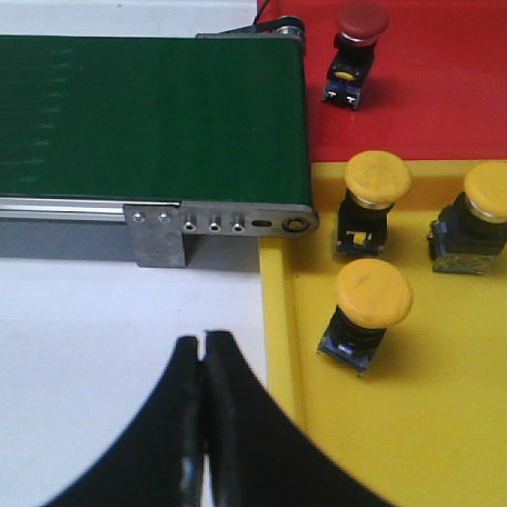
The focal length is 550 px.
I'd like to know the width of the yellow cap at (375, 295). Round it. About 4 cm.
